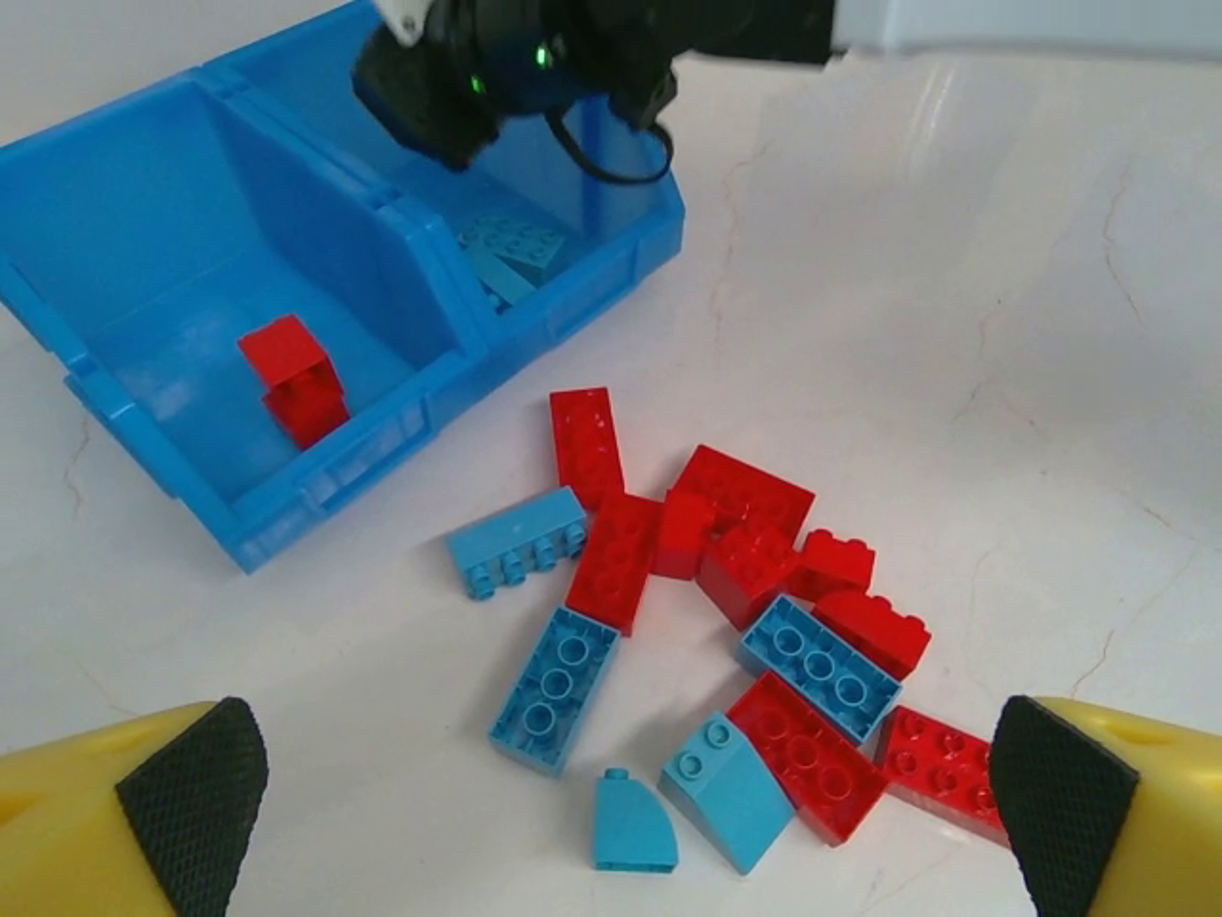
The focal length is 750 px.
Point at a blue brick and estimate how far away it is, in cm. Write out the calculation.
Location: (537, 726)
Endpoints: (521, 761), (587, 618)
Size in the image = √((587 - 521)² + (761 - 618)²) = 157 px
Real size ≈ 6.5 cm
Depth = focal length × real size / size in the image = 750 × 6.5 / 157 = 31.1 cm
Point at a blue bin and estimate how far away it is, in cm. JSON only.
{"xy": [235, 195], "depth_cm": 46.0}
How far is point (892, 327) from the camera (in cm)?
46.2
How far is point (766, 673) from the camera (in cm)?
31.8
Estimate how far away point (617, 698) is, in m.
0.334
